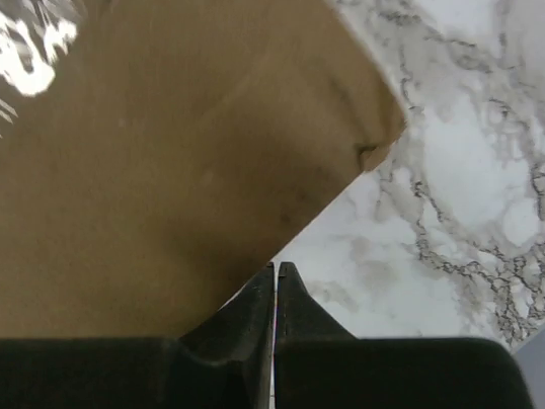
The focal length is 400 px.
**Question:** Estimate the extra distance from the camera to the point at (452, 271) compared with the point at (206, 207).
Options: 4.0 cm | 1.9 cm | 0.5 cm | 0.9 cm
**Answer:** 4.0 cm

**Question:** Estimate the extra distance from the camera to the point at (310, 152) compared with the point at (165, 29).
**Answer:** 2.9 cm

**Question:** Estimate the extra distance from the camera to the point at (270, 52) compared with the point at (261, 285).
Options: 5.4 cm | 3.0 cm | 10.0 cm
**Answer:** 5.4 cm

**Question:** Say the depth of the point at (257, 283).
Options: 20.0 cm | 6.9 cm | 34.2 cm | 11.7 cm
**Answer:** 11.7 cm

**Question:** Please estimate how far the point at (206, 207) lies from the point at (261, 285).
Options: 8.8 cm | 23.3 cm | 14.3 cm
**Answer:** 8.8 cm

